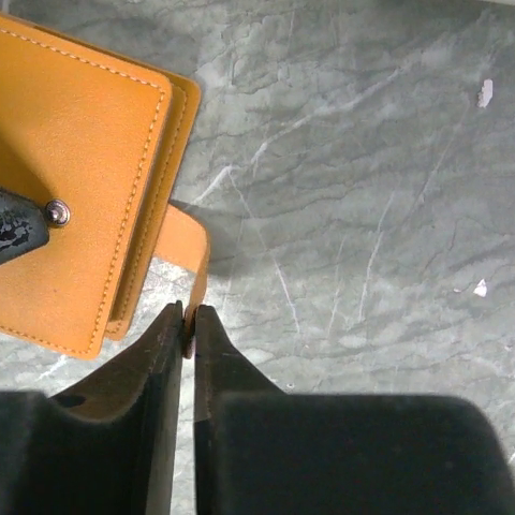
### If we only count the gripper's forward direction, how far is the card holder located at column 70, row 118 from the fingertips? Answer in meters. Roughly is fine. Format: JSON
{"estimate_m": 0.04}

